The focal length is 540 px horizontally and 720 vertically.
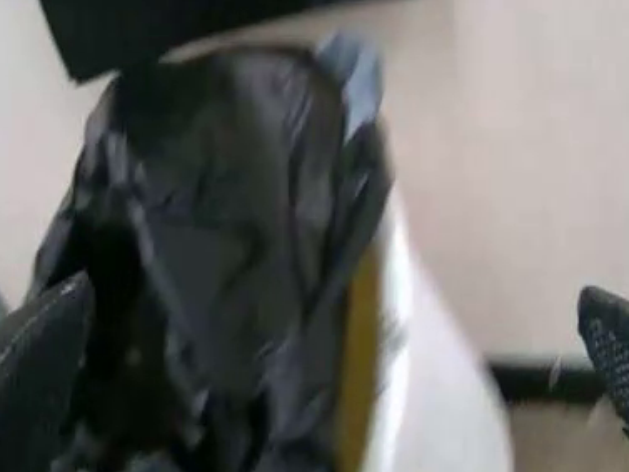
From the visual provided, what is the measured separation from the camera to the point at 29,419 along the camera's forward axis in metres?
0.086

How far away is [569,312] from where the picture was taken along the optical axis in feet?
1.867

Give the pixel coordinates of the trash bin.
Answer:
[446,452]

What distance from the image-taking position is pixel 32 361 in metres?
0.088

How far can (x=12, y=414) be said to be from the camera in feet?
0.264
